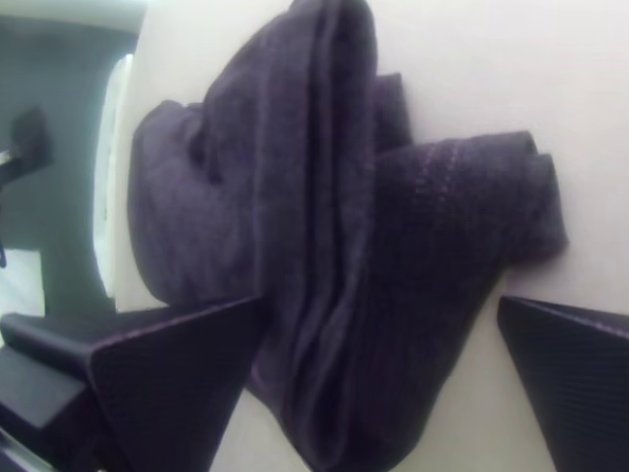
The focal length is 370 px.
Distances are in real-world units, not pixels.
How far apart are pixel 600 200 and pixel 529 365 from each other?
0.174ft

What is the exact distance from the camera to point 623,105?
7.2 centimetres

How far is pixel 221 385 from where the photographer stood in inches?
3.31

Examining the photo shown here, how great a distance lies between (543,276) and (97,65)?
1704 millimetres

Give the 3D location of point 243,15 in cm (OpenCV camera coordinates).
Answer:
(-6.3, -16.8, 24.3)

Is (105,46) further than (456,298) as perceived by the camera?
Yes

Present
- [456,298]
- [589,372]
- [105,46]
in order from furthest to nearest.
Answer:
[105,46]
[456,298]
[589,372]

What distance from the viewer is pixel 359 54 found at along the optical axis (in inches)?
3.79

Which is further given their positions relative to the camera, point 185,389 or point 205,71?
point 205,71

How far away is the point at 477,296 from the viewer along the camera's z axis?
0.321ft

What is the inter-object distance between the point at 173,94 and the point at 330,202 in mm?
343

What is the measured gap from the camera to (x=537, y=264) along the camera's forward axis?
96 millimetres

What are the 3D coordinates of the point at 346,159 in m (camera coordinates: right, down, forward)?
(0.008, -0.021, 0.098)

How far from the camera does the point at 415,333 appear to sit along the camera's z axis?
10.2cm

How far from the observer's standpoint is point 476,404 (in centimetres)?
11.7

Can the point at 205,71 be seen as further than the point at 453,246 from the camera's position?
Yes

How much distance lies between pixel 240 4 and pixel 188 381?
0.921ft

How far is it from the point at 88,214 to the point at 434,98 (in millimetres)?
1358

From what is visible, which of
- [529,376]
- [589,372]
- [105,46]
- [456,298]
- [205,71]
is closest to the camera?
[589,372]

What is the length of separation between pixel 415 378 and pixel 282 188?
7.0 centimetres

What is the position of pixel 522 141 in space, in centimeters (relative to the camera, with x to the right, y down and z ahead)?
(5.6, -2.6, 8.6)

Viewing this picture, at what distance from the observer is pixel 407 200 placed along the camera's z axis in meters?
0.096

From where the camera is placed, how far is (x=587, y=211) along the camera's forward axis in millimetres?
85
